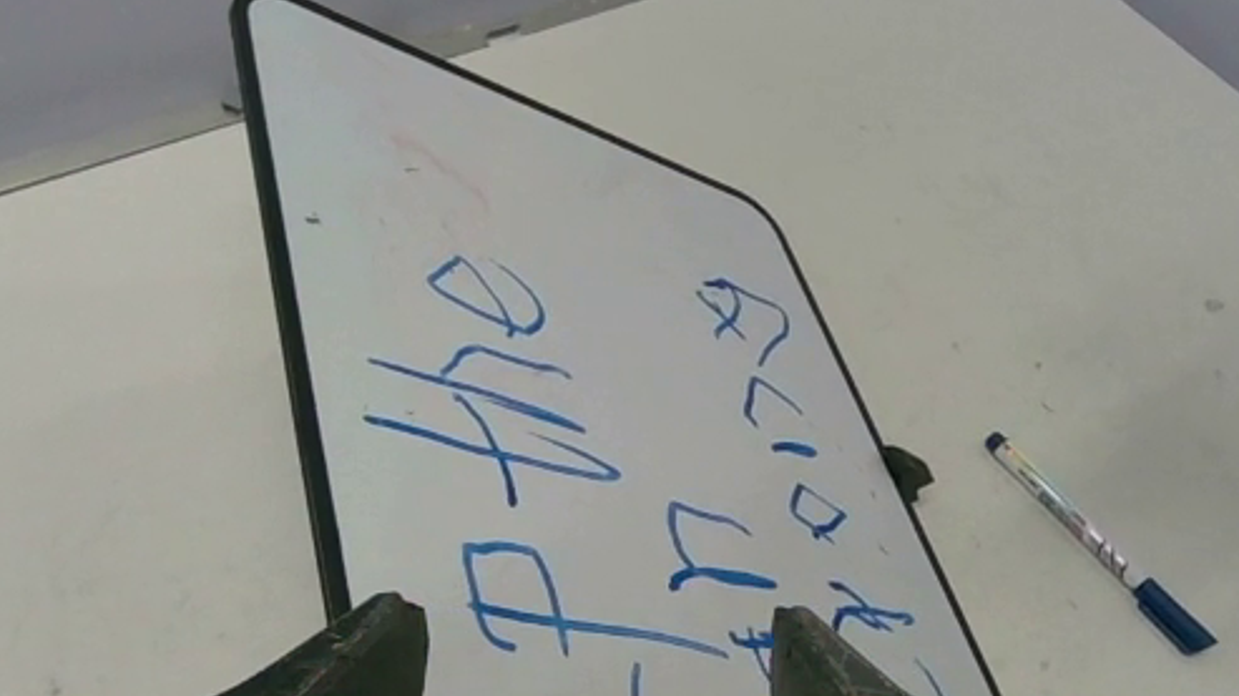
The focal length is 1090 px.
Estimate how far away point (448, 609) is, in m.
0.294
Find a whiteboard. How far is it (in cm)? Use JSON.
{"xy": [591, 461], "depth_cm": 36.8}
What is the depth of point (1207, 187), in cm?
68.7
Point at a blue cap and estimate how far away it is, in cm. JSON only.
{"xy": [1177, 624], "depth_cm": 50.7}
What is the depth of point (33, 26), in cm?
56.6
